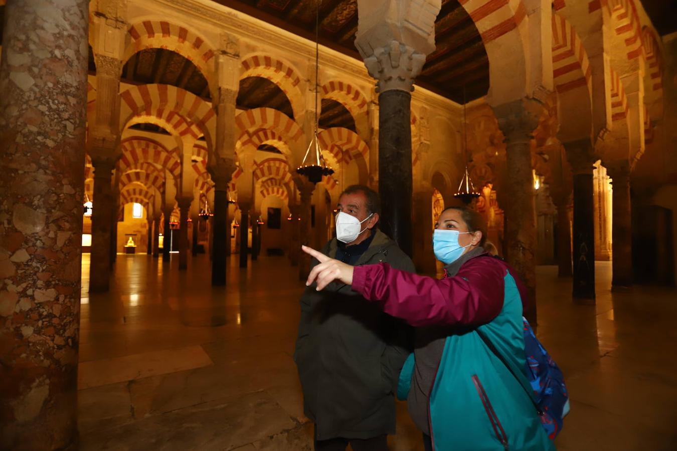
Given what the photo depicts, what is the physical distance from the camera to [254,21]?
6.57 m

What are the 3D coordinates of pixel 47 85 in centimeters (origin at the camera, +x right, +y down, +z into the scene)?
(-108, -52, 133)

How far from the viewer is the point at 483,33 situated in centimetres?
403

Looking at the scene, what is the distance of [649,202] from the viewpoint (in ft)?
22.9

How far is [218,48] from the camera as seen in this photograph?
20.5 feet

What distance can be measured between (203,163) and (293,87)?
20.0 feet

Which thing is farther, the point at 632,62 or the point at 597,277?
the point at 597,277

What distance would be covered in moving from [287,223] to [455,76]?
46.4 feet

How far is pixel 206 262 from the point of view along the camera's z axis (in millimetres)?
12352

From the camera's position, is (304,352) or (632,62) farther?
(632,62)

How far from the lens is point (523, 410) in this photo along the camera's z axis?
0.83 m

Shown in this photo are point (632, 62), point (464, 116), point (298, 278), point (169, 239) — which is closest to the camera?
point (632, 62)

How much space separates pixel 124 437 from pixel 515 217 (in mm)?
3923

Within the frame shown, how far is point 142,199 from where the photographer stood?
1720 cm

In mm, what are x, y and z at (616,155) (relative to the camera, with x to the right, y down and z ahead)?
(4686, -1187, 6055)

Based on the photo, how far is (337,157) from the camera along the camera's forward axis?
11195 millimetres

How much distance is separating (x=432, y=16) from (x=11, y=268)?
3332mm

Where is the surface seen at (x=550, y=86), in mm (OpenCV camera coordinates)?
(2347, -1532, 3971)

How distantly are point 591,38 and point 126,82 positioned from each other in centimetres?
938

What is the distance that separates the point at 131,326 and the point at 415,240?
815cm

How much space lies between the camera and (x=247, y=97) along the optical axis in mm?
10180

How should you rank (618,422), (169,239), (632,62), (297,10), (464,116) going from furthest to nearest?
(169,239) → (464,116) → (297,10) → (632,62) → (618,422)

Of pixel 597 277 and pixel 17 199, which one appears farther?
pixel 597 277
